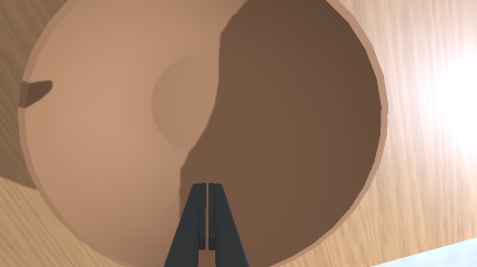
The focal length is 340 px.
Does the bowl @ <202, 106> lie closer than 20 centimeters to the tips of the claw? Yep.
Would you say the end effector should go up or down, in its camera view, to point directly at point <320, 65>? Up.
Is point <264, 135> still farther away than 15 centimeters along the line the tool tip is pointing? Nope.
Is point <264, 135> found on the right side of the jaws from the camera's view? Yep.
Depth of point <320, 65> from the viewer? Round it. 18 centimeters.
Tell me the sideways distance I'd have to cover to line up with point <320, 65>. Round it. 6 centimeters right.
